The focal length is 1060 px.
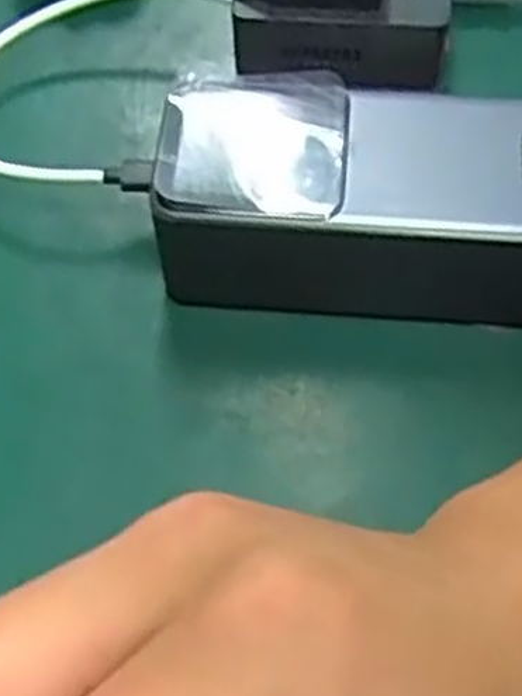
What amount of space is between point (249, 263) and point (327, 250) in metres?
0.025

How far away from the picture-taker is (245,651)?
0.487ft

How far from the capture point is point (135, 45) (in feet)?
1.346

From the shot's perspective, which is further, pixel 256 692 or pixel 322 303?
pixel 322 303

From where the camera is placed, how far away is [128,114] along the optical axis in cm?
38.8

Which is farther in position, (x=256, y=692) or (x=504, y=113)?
(x=504, y=113)

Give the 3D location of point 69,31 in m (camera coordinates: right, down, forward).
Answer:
(-0.072, -0.119, 0.400)

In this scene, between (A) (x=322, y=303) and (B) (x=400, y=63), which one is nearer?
(A) (x=322, y=303)

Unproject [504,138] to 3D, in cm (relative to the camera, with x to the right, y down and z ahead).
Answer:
(7.2, -6.2, 31.2)

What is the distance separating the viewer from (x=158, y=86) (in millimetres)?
394

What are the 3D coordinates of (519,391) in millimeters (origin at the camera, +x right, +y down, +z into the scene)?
(82, 14, 335)

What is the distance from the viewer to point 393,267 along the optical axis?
319 mm

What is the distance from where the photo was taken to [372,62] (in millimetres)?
379

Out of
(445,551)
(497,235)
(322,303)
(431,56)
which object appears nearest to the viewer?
(445,551)

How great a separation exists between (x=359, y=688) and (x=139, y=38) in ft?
1.033

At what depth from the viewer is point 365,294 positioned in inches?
13.04

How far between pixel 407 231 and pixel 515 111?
5.2 cm

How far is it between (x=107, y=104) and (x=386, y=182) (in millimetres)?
132

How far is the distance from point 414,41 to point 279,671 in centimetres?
27.2

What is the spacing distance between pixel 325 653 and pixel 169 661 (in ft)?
0.072

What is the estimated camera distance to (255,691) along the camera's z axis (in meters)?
0.147

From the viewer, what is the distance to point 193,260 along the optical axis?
32.8 centimetres

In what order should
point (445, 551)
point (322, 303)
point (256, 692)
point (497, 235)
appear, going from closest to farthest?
point (256, 692)
point (445, 551)
point (497, 235)
point (322, 303)
